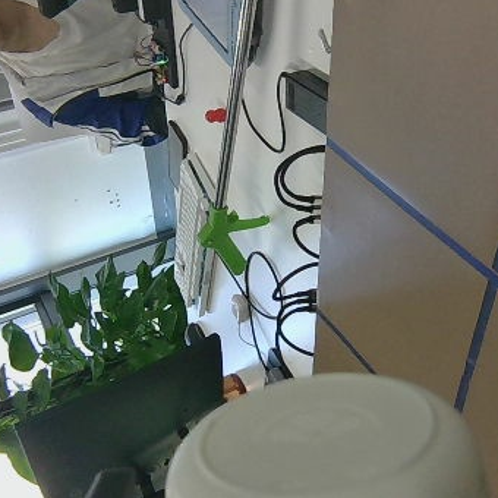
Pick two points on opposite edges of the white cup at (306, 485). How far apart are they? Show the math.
Physical size ≈ 6.4 cm
Edge pixels: (167, 485), (485, 485)
Size in the image = 485 − 167 = 318 px
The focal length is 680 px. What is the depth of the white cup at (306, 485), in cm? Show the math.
Depth = focal length × physical size ÷ size in the image = 680 × 6.4 ÷ 318 = 13.7 cm
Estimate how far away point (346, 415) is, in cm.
14.6
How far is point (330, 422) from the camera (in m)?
0.145
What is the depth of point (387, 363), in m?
0.727
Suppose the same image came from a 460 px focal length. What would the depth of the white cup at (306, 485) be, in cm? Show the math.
Depth = focal length × physical size ÷ size in the image = 460 × 6.4 ÷ 318 = 9.3 cm
